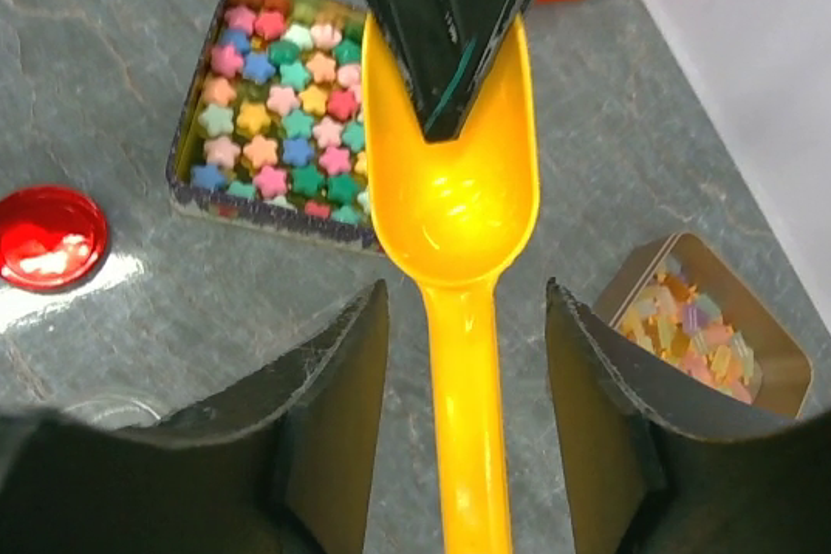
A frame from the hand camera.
How far in front of the tool tip does the yellow plastic scoop sit along the gripper's axis, ignoring sideways offset in inches? Tell me briefly.
Answer:
Roughly 2.9 in.
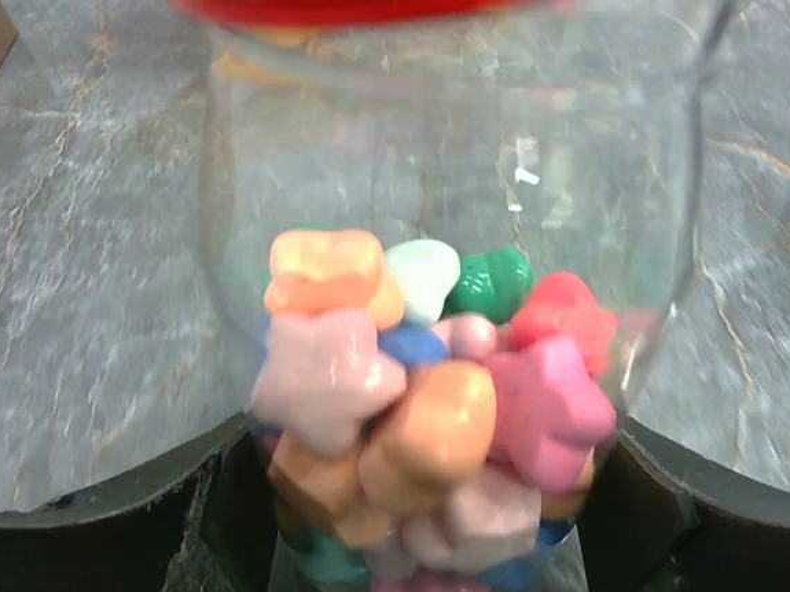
How far in front of the tool tip does the jar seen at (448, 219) sit along the gripper's axis, ignoring sideways offset in inches? Tell me briefly.
Answer:
Roughly 3.4 in.
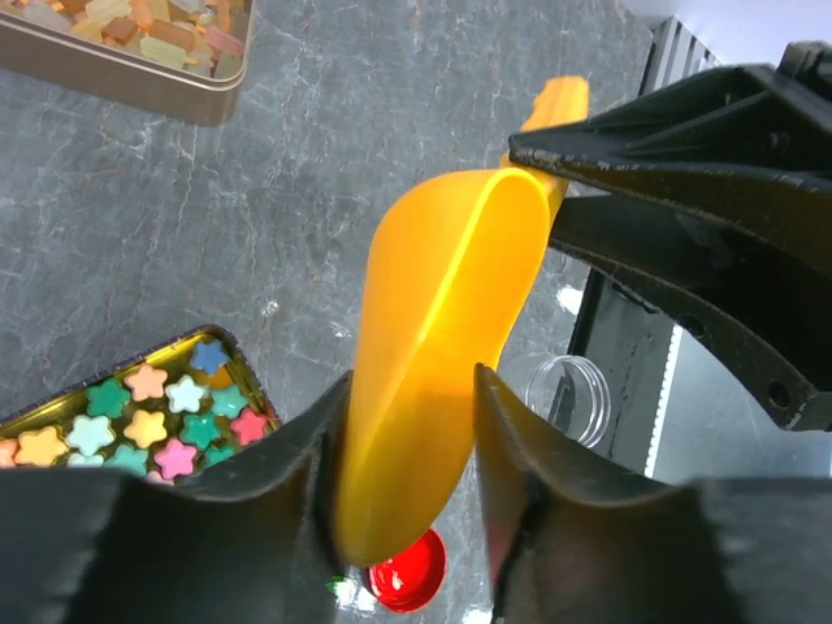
How far in front of the tool tip does the yellow scoop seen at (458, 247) sit along the gripper's axis, ignoring sideways offset in inches? Tell me briefly.
Answer:
Roughly 0.4 in.
